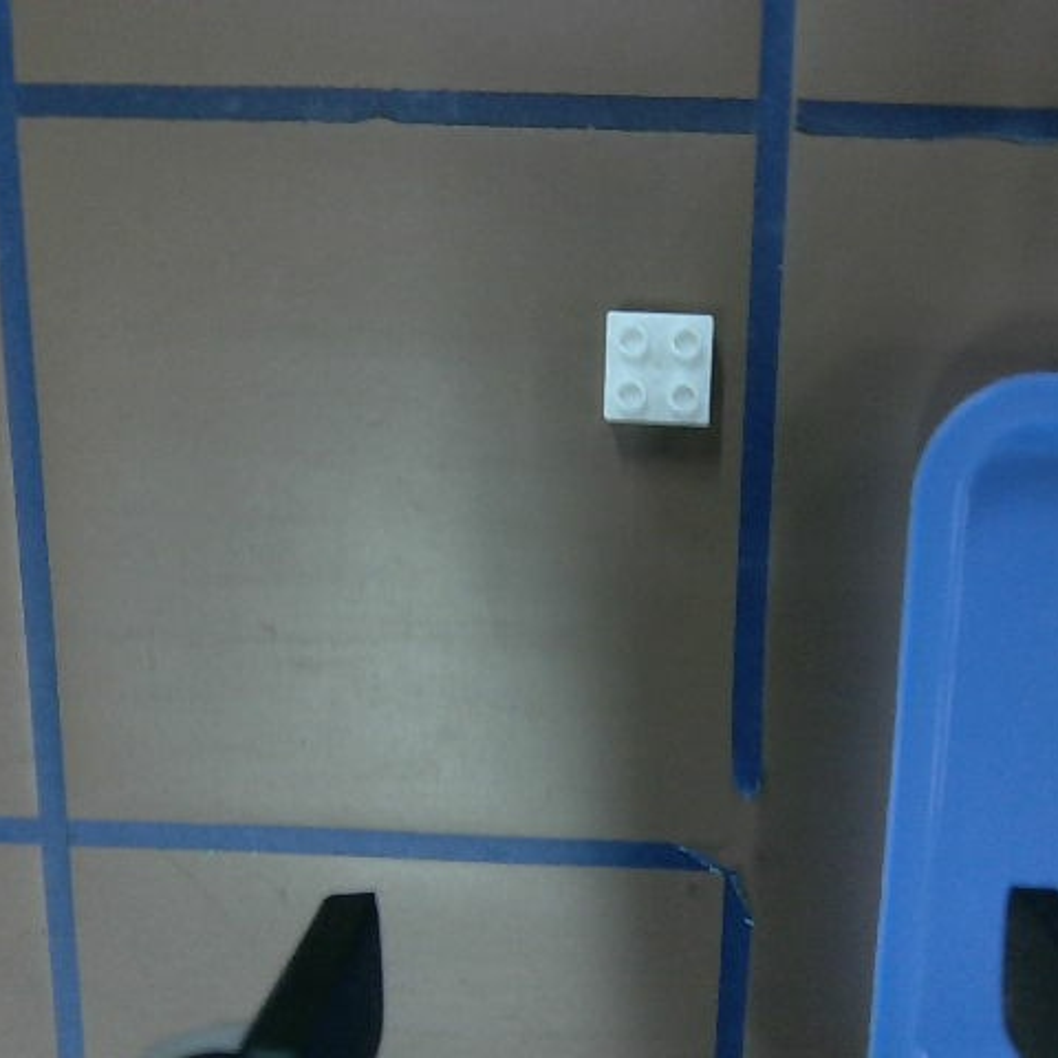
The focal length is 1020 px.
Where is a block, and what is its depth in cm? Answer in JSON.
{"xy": [660, 351], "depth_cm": 31.3}
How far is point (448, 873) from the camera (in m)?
0.353
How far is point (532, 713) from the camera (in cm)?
34.0
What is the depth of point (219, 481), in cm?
33.2
